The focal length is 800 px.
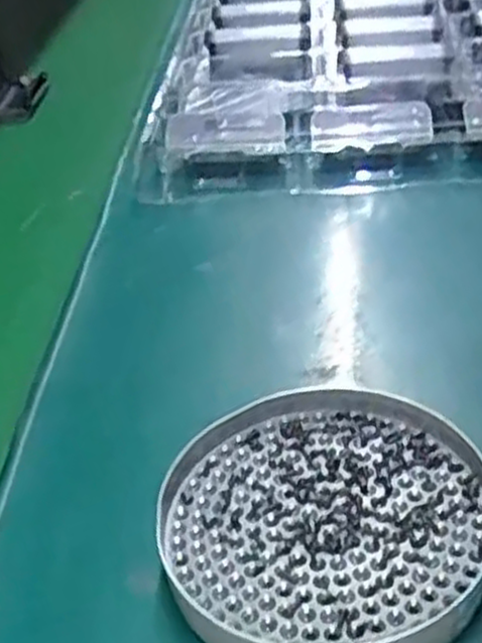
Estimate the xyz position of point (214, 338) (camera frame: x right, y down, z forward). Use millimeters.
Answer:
(-15, 9, 446)

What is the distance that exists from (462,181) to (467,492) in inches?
10.22

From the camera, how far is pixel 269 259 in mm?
474

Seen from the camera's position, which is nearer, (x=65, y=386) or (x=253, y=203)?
(x=65, y=386)

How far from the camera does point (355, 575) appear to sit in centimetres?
25.3

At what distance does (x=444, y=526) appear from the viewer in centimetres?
26.4

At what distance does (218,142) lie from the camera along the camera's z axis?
51.8cm

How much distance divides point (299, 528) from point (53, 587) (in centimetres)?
9.3

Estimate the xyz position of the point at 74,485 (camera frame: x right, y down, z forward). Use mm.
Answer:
(-68, 67, 330)

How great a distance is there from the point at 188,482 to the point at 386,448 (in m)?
0.075

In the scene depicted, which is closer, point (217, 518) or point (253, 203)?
point (217, 518)

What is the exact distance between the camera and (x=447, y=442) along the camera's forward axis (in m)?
0.294

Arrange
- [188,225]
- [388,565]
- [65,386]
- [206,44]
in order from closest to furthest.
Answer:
1. [388,565]
2. [65,386]
3. [188,225]
4. [206,44]

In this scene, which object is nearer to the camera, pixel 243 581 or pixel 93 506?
pixel 243 581

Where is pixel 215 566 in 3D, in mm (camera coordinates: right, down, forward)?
(-9, 82, 263)

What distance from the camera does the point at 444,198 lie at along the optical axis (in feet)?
1.585

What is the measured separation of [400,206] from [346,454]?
0.230 meters

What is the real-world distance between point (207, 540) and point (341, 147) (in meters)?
0.299

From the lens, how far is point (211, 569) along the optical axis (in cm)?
26.3

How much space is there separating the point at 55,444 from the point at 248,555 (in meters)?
0.111

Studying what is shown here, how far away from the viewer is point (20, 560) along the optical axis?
11.52 inches

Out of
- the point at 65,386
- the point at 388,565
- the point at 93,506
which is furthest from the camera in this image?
the point at 65,386

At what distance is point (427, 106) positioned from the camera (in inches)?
19.69
